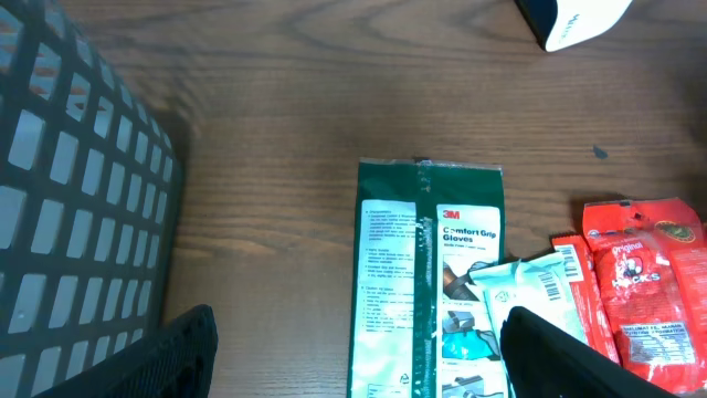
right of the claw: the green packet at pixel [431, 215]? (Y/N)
Y.
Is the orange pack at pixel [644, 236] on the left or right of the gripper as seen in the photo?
right
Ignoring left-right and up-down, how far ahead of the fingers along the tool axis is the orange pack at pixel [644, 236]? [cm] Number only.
19.0
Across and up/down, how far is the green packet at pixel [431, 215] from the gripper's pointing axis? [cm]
right: 7.0, then down: 8.7
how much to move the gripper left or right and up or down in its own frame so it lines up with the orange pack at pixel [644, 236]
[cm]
right: 24.8, then down: 9.1
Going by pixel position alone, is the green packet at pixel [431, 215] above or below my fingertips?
Above.
